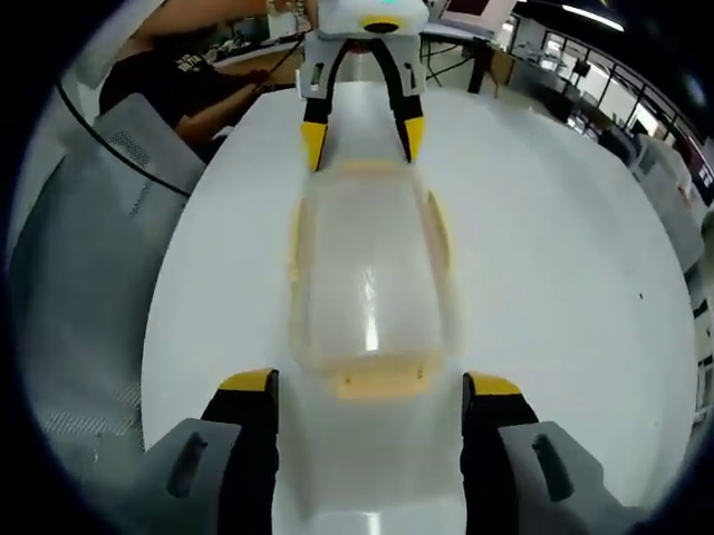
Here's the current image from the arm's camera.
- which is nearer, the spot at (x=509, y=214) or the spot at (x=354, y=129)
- Looking at the spot at (x=509, y=214) and the spot at (x=354, y=129), what sits nearer the lens is the spot at (x=509, y=214).
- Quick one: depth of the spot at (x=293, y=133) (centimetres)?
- The spot at (x=293, y=133) is at a depth of 25.9 cm.
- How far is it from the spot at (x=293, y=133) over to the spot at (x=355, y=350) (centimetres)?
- The actual distance between the spot at (x=293, y=133) and the spot at (x=355, y=350) is close to 27.2 cm.
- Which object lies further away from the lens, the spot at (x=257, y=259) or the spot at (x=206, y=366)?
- In terms of distance to the camera, between the spot at (x=257, y=259) and the spot at (x=206, y=366) the larger belongs to the spot at (x=257, y=259).
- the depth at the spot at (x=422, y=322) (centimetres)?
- From the viewpoint of this photo, the spot at (x=422, y=322) is 15.0 cm away.
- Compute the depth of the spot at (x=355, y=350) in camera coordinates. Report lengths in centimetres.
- Relative to the camera, the spot at (x=355, y=350) sits at a depth of 14.1 cm.
